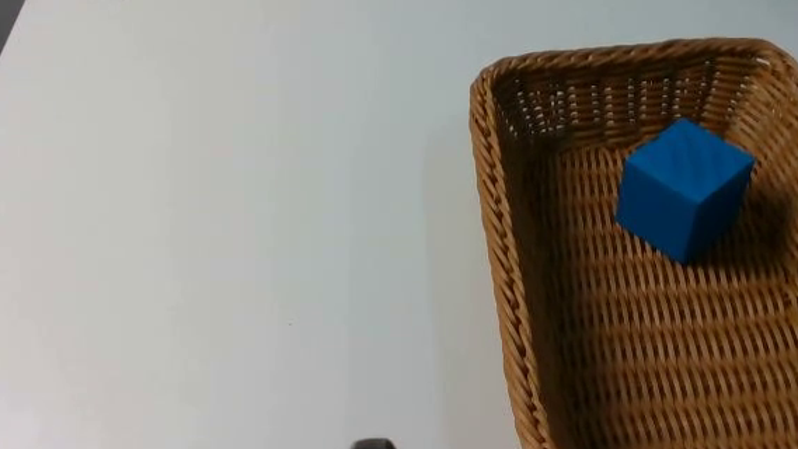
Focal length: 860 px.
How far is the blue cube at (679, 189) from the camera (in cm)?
48.2
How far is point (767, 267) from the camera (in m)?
0.49
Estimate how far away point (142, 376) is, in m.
0.48
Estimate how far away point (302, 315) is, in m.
0.50
